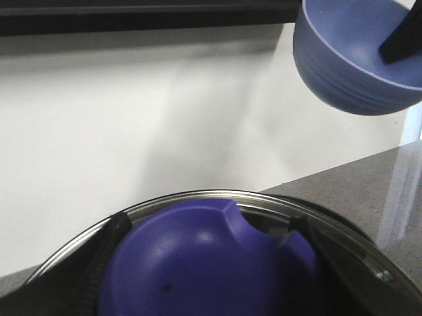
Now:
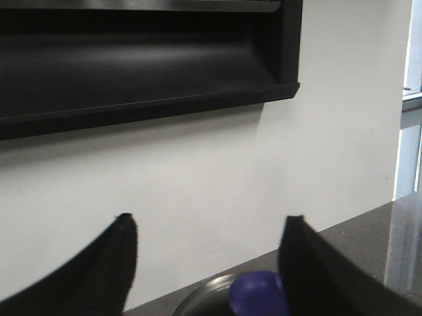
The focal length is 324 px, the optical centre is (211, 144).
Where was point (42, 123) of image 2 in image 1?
[55, 20]
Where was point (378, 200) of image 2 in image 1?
[384, 144]
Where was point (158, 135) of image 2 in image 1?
[171, 54]
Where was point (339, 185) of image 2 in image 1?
[348, 125]
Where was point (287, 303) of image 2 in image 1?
on the gripper
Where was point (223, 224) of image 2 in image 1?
[231, 154]
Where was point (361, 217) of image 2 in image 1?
[365, 159]
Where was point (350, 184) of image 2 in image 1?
[359, 125]
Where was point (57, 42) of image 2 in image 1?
out of view
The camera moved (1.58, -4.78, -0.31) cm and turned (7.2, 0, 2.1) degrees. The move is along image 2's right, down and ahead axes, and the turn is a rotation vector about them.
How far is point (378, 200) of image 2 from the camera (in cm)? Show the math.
In image 1: (384, 144)
Lens distortion: small
With the camera's turn undone = (384, 144) rotated by (-7.2, 0, -2.1) degrees = (386, 179)
Shift in y = 179 − 200 = -21 px
Pixels from centre = 179 − 144 = 35 px
Depth = (focal length × move down − pixels from centre × move ahead) / shift = (324 × (-4.78) − 35 × (-0.31)) / (-21) = (-1548.72 − (-10.85)) / (-21) = -1537.87 / (-21) = 73.2 cm
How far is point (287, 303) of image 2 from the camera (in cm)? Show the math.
In image 1: it moves with the camera, so can't triangulate
Estimated depth ≈ 8.3 cm
